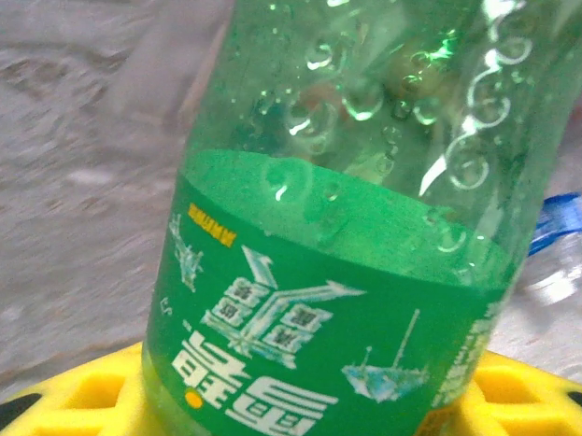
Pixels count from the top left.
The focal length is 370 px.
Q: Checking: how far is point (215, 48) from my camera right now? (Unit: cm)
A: 39.7 centimeters
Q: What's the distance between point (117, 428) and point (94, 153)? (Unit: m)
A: 0.302 meters
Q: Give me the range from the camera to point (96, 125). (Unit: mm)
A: 321 millimeters
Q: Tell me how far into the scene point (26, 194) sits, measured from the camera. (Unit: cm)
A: 28.1 centimeters
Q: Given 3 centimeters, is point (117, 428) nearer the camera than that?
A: no
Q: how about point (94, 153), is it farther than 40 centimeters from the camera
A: no
